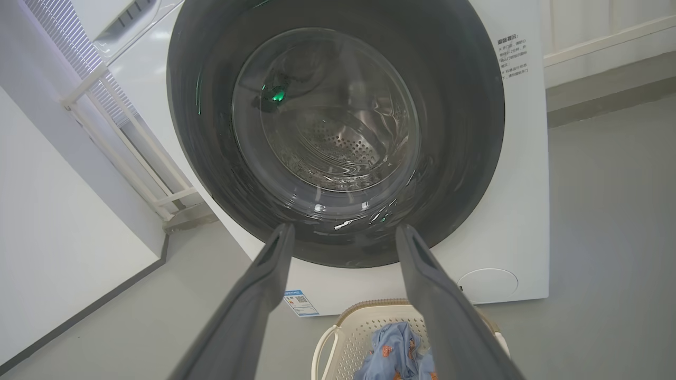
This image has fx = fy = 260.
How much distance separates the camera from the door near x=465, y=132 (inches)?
12.0 in
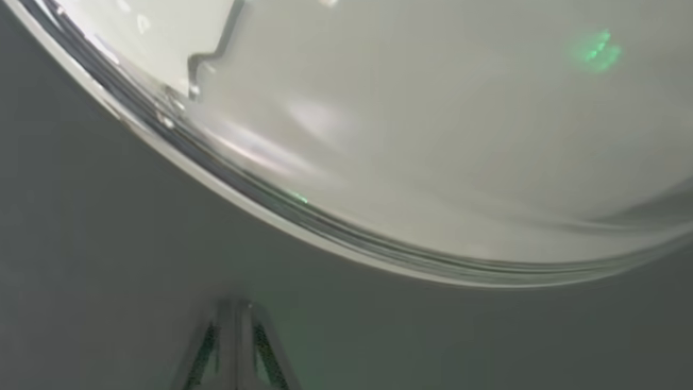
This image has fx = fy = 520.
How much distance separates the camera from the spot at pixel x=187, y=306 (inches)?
4.0 in
